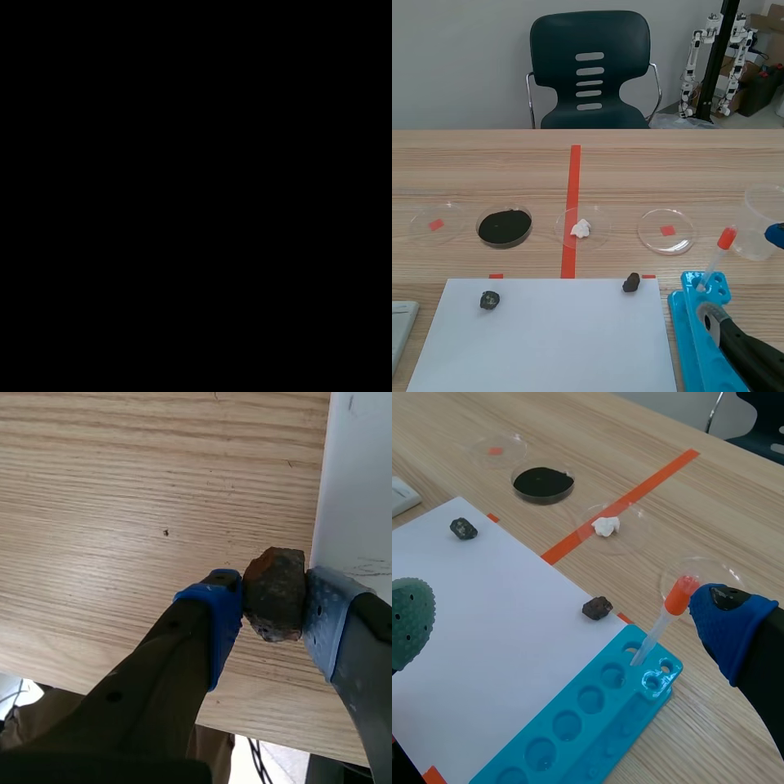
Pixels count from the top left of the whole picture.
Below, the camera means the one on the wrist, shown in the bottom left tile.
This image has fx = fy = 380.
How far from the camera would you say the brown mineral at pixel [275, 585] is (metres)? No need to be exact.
Maybe 0.12 m.
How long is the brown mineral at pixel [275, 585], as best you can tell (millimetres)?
34 mm end to end.
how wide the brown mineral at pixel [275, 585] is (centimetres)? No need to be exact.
Just about 2 cm.
